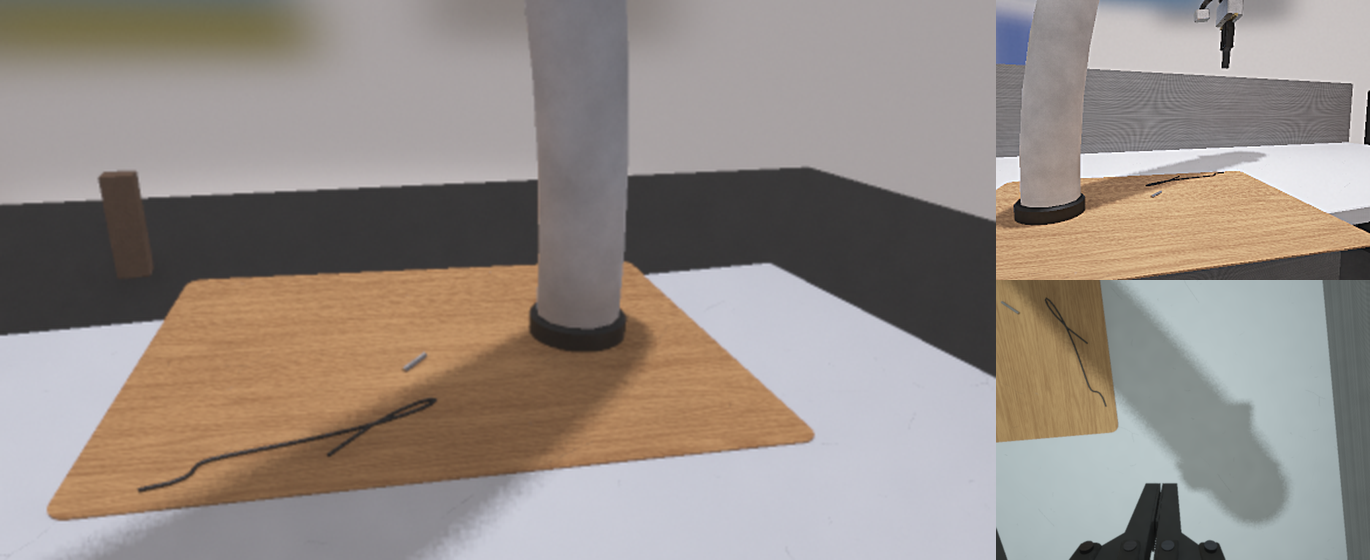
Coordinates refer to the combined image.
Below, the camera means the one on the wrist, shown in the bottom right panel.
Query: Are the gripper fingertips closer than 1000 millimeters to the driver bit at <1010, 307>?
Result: yes
